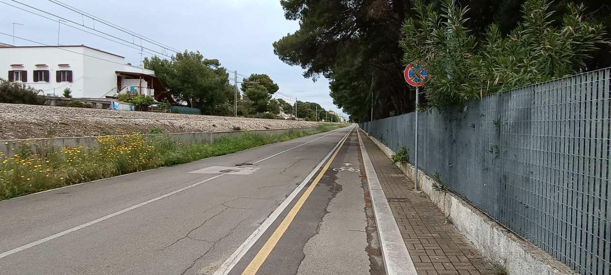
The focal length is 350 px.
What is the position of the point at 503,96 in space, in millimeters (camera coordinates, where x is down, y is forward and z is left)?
(-505, 4296, -2466)

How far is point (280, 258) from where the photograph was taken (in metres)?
4.48

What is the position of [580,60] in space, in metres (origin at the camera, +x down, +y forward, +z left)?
(-1.05, 4.69, -3.76)

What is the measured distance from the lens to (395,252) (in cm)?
443

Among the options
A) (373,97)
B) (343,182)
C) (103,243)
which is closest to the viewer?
(103,243)

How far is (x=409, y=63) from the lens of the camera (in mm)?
6629

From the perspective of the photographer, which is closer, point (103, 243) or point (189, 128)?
point (103, 243)

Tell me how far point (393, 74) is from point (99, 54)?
151 feet

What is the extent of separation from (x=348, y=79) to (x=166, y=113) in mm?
19031

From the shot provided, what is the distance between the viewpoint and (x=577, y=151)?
280cm

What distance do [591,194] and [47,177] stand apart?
414 inches

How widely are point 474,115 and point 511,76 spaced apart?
81 cm

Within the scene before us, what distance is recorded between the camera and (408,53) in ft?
21.2

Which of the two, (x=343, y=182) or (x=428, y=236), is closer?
(x=428, y=236)

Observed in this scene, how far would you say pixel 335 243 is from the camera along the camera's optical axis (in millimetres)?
5127

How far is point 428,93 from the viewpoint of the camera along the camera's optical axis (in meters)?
6.53

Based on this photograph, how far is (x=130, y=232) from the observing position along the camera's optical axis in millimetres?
5423

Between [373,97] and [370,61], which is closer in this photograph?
[370,61]

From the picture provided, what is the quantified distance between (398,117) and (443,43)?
30.7ft

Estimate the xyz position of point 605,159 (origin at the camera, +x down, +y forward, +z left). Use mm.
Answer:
(160, 2470, -2156)

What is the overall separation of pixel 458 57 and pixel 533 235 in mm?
3094

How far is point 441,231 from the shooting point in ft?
17.4

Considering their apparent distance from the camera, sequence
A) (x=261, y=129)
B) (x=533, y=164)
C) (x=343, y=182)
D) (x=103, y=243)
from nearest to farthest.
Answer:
(x=533, y=164), (x=103, y=243), (x=343, y=182), (x=261, y=129)
